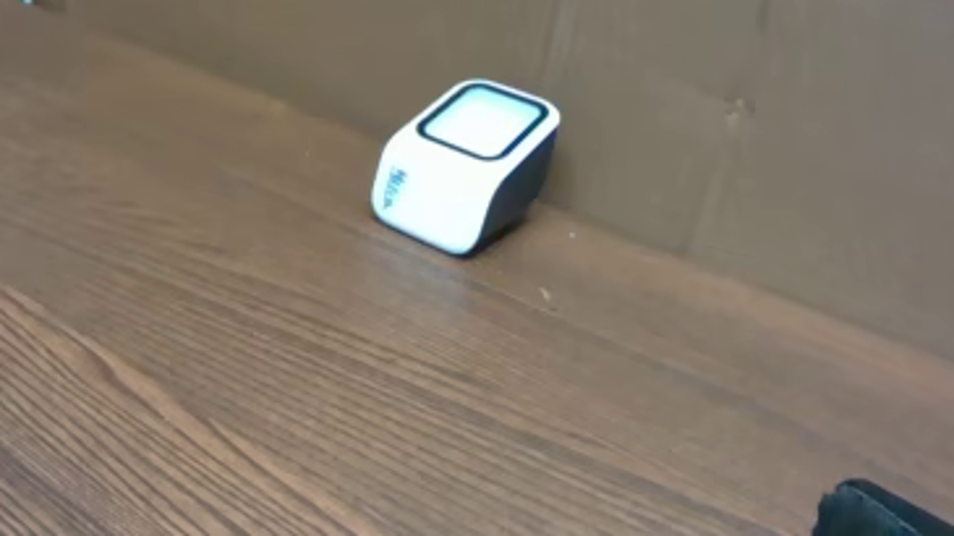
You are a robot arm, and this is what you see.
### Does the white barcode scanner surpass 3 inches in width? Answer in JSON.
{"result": true}

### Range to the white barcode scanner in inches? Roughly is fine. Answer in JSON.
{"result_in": 22}

